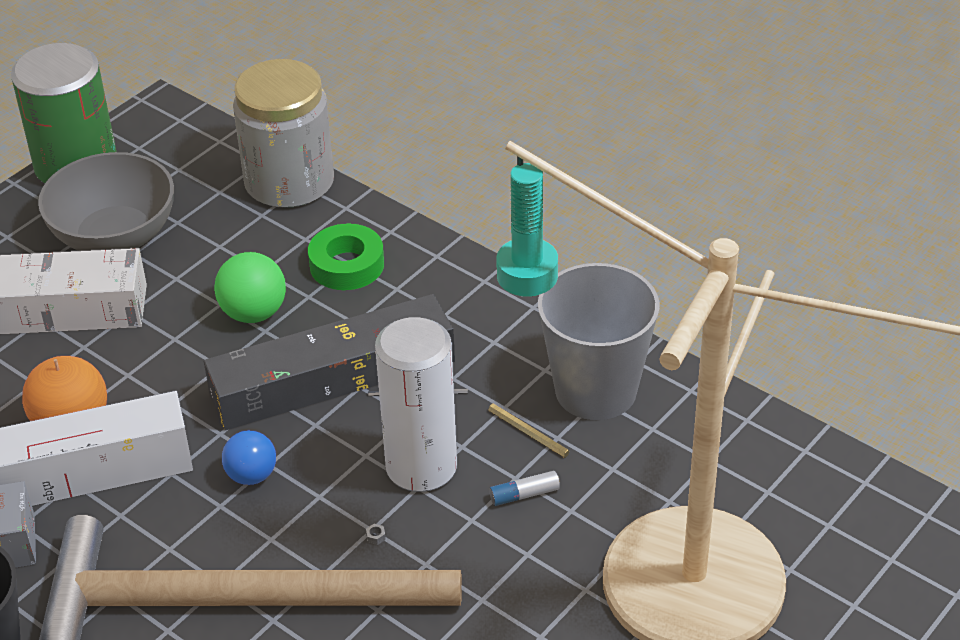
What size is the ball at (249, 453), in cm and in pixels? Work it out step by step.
Real size: about 3.9 cm
Edges: (249, 431), (249, 484)
Size in the image = 484 - 431 = 53 px
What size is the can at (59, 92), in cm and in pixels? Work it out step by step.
Real size: about 10.3 cm
Edges: (48, 44), (76, 160)
Size in the image = sqrt((76 - 48)^2 + (160 - 44)^2) = 119 px
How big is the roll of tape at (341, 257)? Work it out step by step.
Real size: about 6.2 cm
Edges: (308, 257), (383, 257)
Size in the image = 383 - 308 = 75 px
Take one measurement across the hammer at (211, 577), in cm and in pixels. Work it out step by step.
Real size: about 28.1 cm
Edges: (54, 577), (460, 577)
Size in the image = 460 - 54 = 406 px
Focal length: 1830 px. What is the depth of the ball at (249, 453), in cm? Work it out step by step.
Distance = focal length * real size / size in the image = 1830 * 3.9 / 53 = 134.7 cm
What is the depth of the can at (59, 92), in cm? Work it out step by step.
Distance = focal length * real size / size in the image = 1830 * 10.3 / 119 = 158.4 cm
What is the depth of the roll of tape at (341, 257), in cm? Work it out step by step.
Distance = focal length * real size / size in the image = 1830 * 6.2 / 75 = 151.3 cm
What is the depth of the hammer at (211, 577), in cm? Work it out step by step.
Distance = focal length * real size / size in the image = 1830 * 28.1 / 406 = 126.7 cm
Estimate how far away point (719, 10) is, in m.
3.328
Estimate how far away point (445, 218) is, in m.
2.924
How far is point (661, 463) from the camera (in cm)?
136.2
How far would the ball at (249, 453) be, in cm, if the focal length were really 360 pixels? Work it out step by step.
Distance = focal length * real size / size in the image = 360 * 3.9 / 53 = 26.5 cm
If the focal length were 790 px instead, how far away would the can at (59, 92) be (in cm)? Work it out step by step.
Distance = focal length * real size / size in the image = 790 * 10.3 / 119 = 68.4 cm
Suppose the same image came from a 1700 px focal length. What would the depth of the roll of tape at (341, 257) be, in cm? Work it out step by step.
Distance = focal length * real size / size in the image = 1700 * 6.2 / 75 = 140.5 cm
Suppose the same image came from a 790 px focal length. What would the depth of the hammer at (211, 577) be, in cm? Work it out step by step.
Distance = focal length * real size / size in the image = 790 * 28.1 / 406 = 54.7 cm
